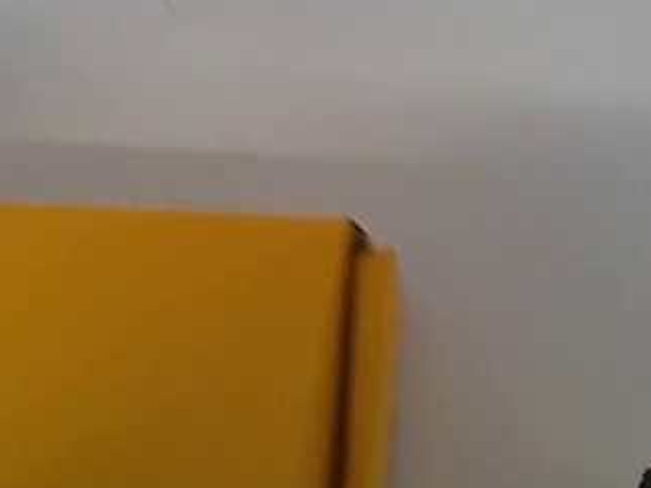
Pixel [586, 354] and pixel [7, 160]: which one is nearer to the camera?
Pretty sure it's pixel [586, 354].
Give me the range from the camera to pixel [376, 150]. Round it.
Depth: 19 cm.
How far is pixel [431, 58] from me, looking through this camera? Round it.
20 cm or so.
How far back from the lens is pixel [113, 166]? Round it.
The camera is 21 cm from pixel [113, 166].
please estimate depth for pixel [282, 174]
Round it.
Somewhere near 20 cm.
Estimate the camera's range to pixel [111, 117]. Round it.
Roughly 21 cm from the viewpoint.
